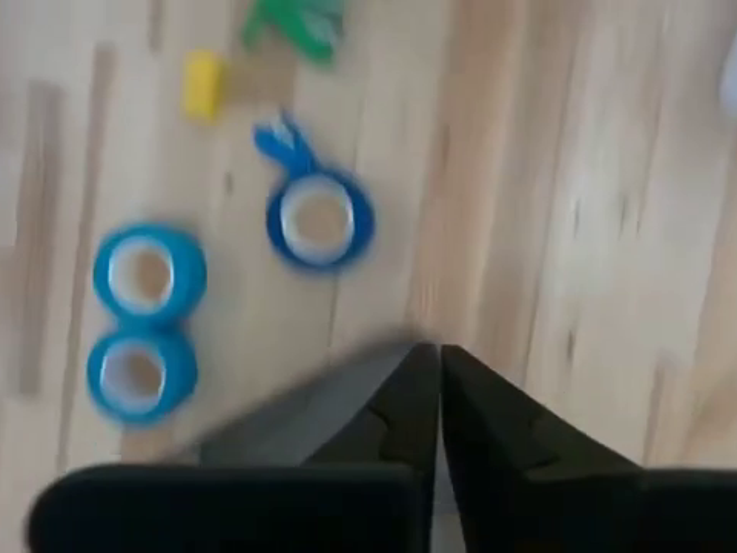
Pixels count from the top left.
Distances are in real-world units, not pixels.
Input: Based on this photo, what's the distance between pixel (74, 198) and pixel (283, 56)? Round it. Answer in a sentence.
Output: My estimate is 16 cm.
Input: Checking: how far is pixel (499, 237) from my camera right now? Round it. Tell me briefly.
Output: Looks like 30 cm.
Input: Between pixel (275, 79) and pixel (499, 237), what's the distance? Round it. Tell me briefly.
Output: Around 17 cm.
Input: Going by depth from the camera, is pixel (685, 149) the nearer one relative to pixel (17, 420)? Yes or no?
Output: yes
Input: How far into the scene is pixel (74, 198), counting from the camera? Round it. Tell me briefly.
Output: Roughly 33 cm.
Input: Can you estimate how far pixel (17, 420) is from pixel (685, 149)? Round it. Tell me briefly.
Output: Around 46 cm, point to point.
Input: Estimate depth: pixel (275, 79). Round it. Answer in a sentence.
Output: It's about 31 cm away.
